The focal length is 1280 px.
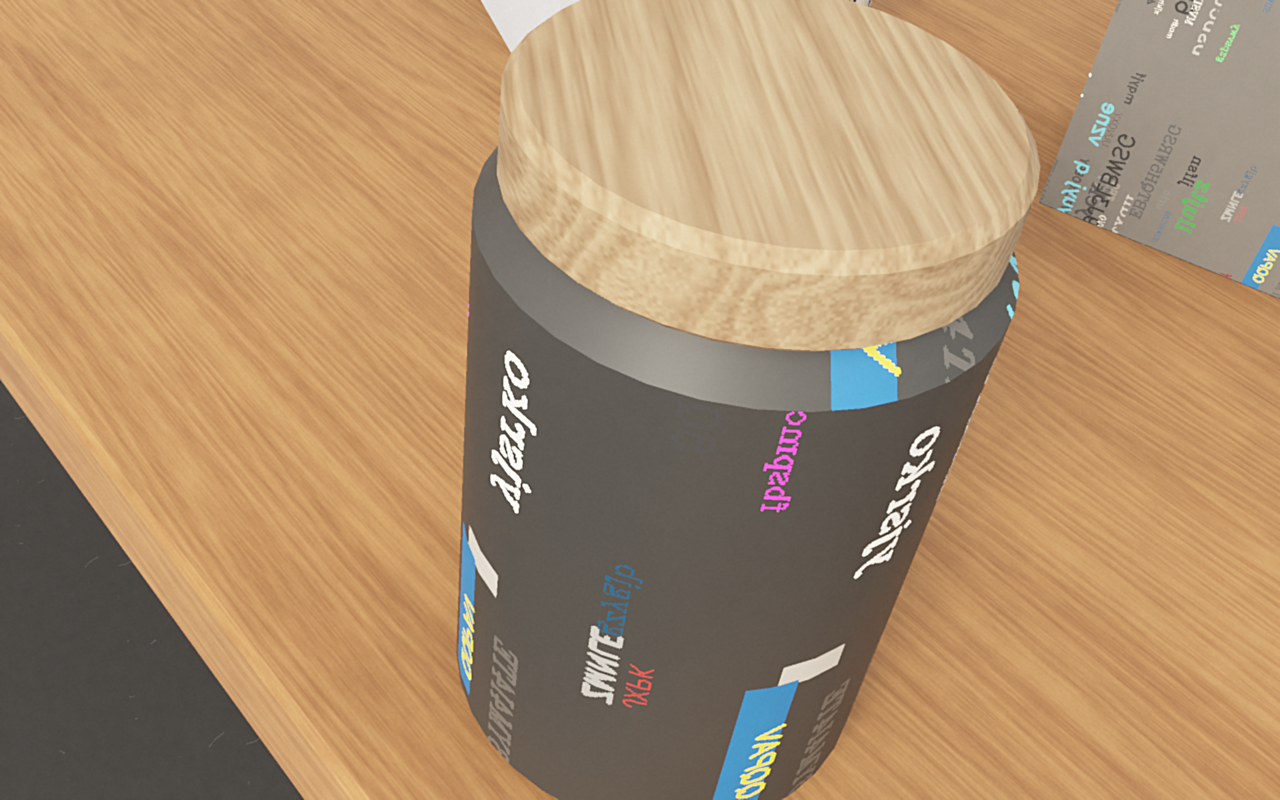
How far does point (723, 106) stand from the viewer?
6.39 inches

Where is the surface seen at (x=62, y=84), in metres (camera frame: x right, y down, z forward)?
(-0.169, -0.092, 0.375)

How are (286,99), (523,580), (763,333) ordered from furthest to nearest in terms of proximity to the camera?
(286,99) → (523,580) → (763,333)

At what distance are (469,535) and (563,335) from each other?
2.36 inches

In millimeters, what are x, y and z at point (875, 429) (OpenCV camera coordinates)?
(29, 4, 158)

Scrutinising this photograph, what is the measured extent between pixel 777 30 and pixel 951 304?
5.1 centimetres

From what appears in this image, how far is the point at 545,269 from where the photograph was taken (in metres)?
0.16

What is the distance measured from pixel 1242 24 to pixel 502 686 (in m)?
0.26

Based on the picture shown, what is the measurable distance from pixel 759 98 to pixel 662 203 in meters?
0.03

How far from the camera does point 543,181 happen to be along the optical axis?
0.15 meters

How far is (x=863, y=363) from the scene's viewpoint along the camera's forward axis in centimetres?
15.4

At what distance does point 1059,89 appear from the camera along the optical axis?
1.467 feet

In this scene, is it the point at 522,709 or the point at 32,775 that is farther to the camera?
the point at 32,775

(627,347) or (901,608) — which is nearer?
(627,347)

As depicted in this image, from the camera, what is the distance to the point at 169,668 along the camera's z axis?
1.03 metres

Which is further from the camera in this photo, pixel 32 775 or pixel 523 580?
pixel 32 775

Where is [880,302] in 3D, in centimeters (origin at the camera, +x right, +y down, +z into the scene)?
(2.8, -1.1, 14.7)

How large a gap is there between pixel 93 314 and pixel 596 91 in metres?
0.19

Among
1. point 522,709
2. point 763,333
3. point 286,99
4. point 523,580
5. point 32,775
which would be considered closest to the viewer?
point 763,333

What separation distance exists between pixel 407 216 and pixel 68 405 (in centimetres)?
10.4

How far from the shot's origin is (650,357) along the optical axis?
0.15 metres

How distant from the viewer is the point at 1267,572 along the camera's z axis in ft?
0.95

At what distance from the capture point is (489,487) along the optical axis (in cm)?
18.8
